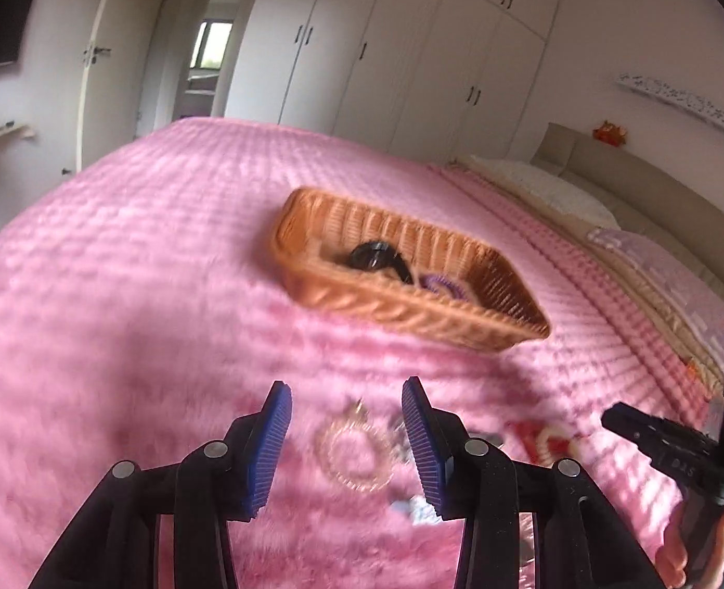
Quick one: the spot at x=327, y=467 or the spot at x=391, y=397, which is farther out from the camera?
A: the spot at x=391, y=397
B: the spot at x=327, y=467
A: the spot at x=391, y=397
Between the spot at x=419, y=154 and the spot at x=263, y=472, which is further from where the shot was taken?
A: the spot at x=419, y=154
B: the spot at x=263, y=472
A: the spot at x=419, y=154
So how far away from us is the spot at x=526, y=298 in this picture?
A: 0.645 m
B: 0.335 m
B: 0.335 m
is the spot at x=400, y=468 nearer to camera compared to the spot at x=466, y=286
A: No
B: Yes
B: Yes
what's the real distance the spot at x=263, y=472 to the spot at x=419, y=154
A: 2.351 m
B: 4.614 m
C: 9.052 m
A: 2.351 m
